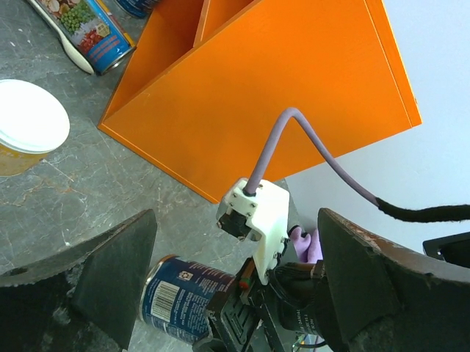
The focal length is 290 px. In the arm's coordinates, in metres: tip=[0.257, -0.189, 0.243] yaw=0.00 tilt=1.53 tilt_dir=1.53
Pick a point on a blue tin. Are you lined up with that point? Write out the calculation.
Blue tin: at (180, 287)
Where the gripper would land, going straight down: (38, 288)
Gap right in the image ≈ 0.109 m
Gap up in the image ≈ 0.012 m
Image right, in the arm's axes = (cos(yaw), sin(yaw)) = (cos(0.00), sin(0.00)) = (1.000, 0.000)
Image up, in the arm's axes = (-sin(yaw), cos(yaw)) = (0.000, 1.000)
Move = gap right * image right + gap up * image up = 0.109 * (1.000, 0.000) + 0.012 * (0.000, 1.000) = (0.109, 0.012) m
New position = tip + move = (0.257, -0.189) + (0.109, 0.012) = (0.366, -0.177) m
Length of the move = sqrt(0.109^2 + 0.012^2) = 0.110 m
Lined up (within 0.02 m)? 0.110 >= 0.02, so no
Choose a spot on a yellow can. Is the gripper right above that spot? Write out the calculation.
Yellow can: at (34, 125)
Where the gripper would land, going straight down: (38, 288)
Gap right in the image ≈ -0.076 m
Gap up in the image ≈ 0.107 m
Image right, in the arm's axes = (cos(yaw), sin(yaw)) = (cos(0.00), sin(0.00)) = (1.000, 0.000)
Image up, in the arm's axes = (-sin(yaw), cos(yaw)) = (0.000, 1.000)
Move = gap right * image right + gap up * image up = -0.076 * (1.000, 0.000) + 0.107 * (0.000, 1.000) = (-0.076, 0.107) m
New position = tip + move = (0.257, -0.189) + (-0.076, 0.107) = (0.181, -0.082) m
Length of the move = sqrt((-0.076)^2 + 0.107^2) = 0.131 m
Lined up (within 0.02 m)? 0.131 >= 0.02, so no
